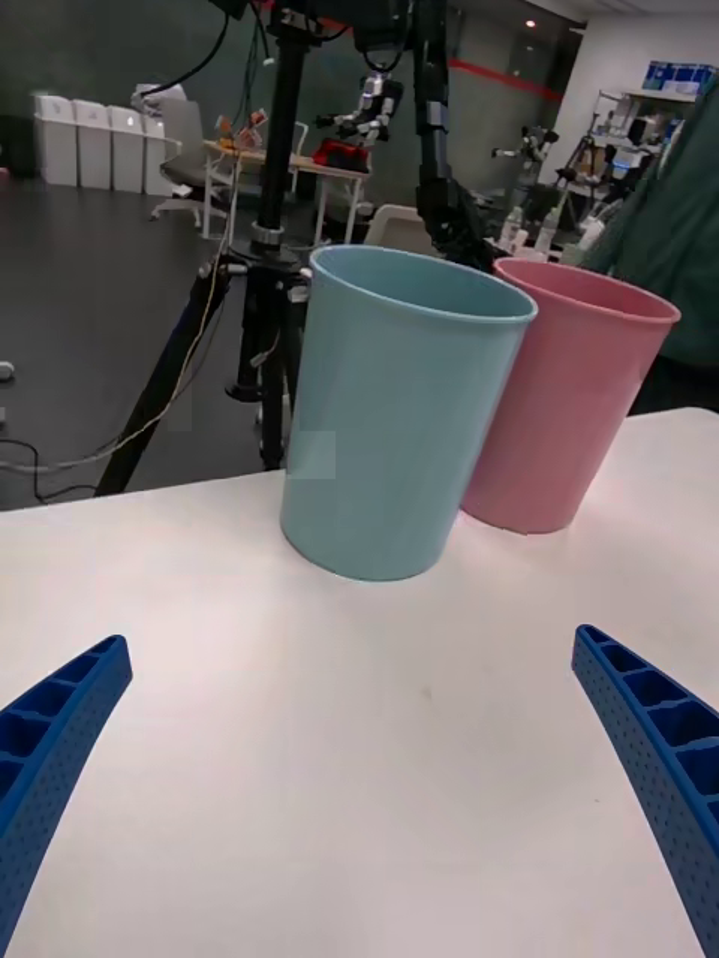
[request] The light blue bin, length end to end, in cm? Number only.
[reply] 26.7
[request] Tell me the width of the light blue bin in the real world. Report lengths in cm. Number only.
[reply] 14.2
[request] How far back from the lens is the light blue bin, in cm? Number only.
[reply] 38.9
